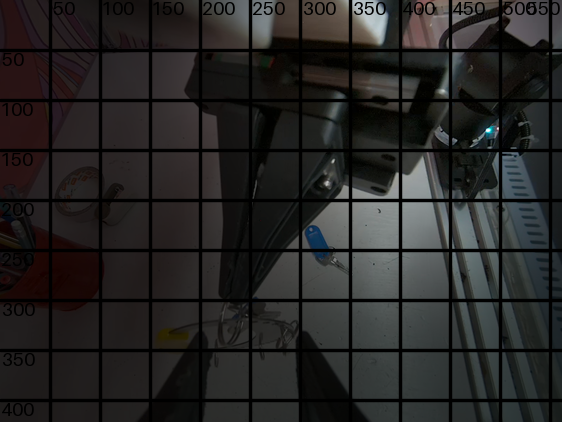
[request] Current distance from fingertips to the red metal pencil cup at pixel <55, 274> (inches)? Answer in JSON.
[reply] {"result_in": 12.2}
